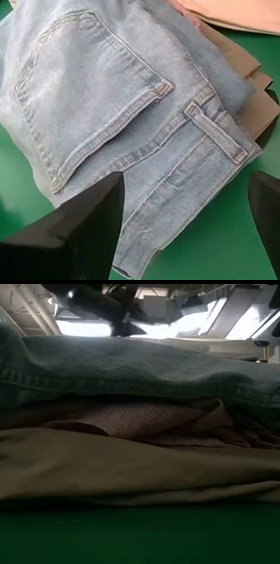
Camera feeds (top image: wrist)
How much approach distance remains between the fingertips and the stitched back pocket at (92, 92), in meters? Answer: 0.173 m
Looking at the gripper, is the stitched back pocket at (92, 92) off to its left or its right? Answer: Left
